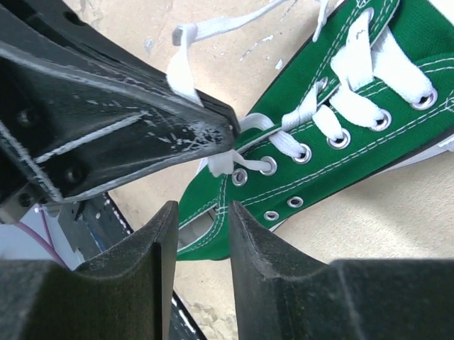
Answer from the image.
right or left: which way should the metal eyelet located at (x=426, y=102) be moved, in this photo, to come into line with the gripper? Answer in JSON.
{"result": "left"}
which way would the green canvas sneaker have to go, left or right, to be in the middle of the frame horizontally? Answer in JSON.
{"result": "left"}
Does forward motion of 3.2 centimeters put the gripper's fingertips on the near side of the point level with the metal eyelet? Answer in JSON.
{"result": false}
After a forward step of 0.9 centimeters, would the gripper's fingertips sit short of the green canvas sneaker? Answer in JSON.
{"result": true}
